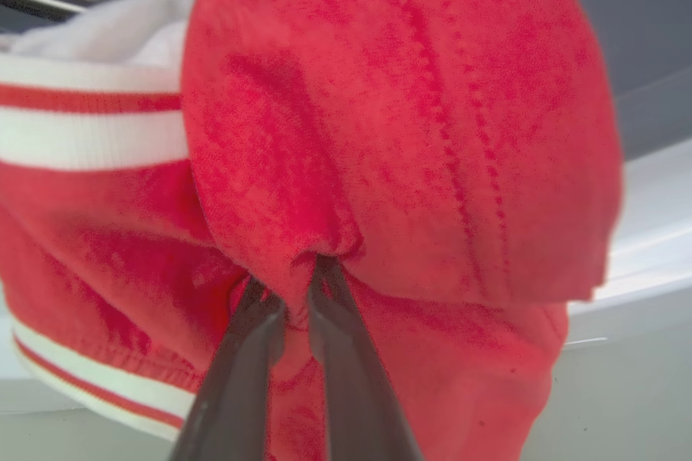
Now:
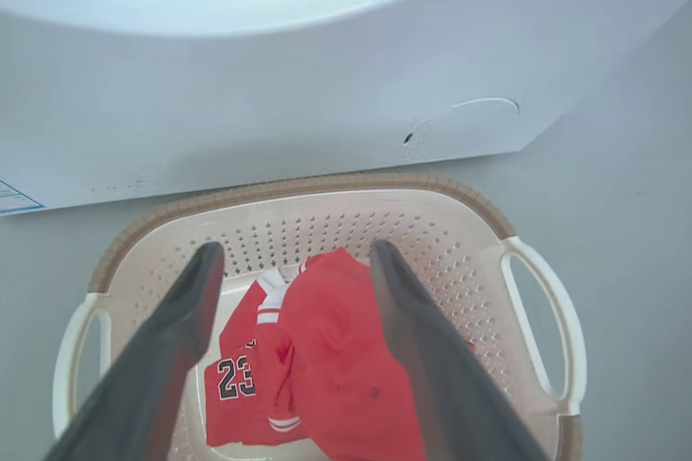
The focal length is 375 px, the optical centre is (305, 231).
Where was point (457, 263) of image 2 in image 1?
out of view
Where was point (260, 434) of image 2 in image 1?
out of view
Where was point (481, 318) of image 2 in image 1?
out of view
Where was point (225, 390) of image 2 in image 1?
out of view
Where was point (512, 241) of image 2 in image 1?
out of view
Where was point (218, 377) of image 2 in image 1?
out of view
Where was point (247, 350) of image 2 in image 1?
out of view
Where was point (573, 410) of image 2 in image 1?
out of view
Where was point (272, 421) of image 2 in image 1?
out of view
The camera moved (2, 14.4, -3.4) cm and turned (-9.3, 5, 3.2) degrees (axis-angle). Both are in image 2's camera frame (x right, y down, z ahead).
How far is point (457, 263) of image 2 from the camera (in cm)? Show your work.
In image 1: out of view, so can't triangulate
Depth by eye ~ 32.0 cm
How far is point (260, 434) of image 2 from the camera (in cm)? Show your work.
In image 1: out of view, so can't triangulate
Depth by eye ~ 31.9 cm
